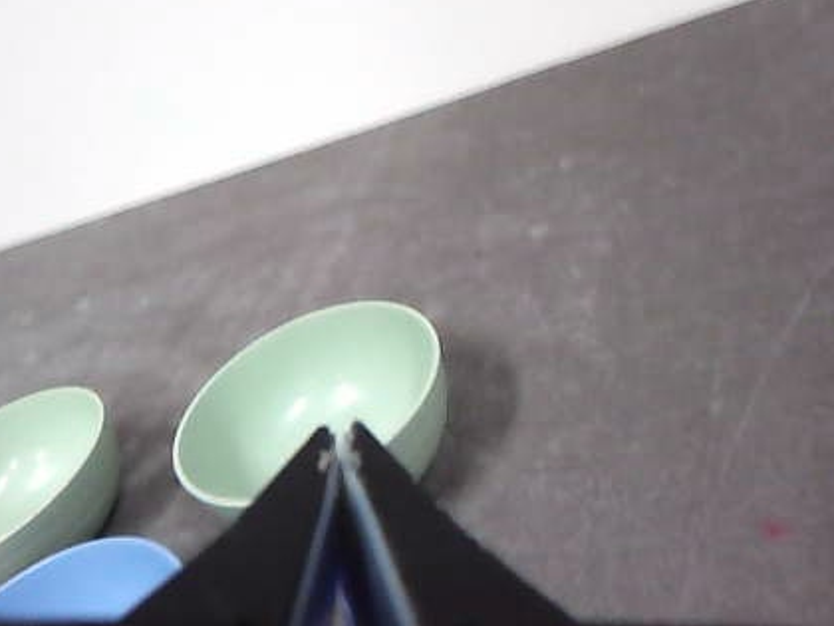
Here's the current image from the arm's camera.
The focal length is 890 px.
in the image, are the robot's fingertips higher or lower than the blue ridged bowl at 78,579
higher
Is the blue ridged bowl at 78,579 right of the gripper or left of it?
left
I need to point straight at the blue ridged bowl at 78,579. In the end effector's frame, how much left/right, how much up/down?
4.5 inches to the left; 7.6 inches down
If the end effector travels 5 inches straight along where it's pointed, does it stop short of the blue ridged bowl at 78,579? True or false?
true
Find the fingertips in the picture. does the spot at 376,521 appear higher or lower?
lower
